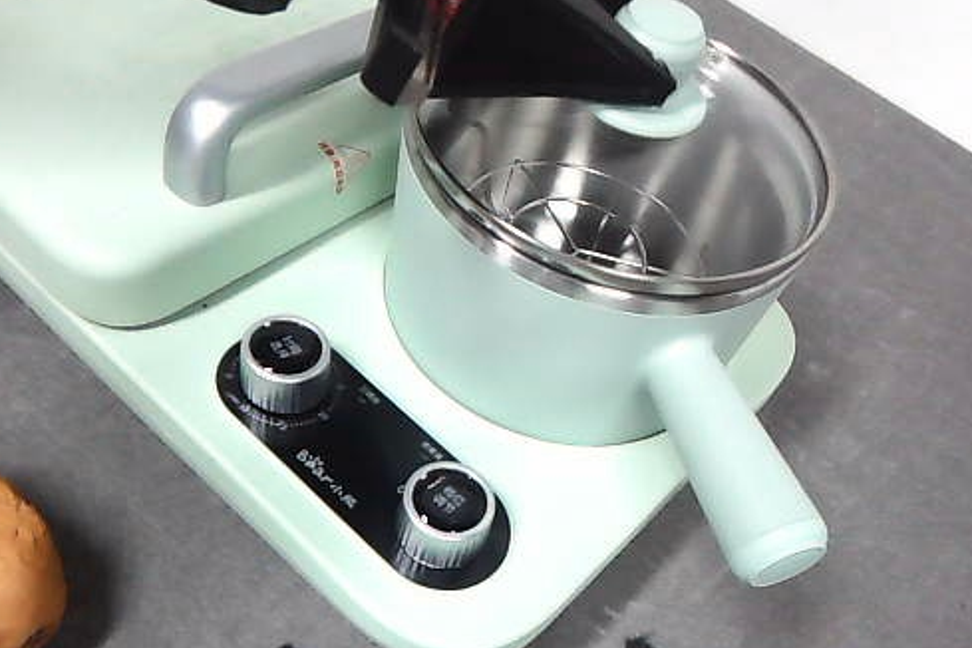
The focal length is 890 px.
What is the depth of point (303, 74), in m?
0.34
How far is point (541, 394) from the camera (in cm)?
33.3
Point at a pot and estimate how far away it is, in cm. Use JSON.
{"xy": [585, 263], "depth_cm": 28.5}
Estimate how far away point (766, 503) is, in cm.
27.5
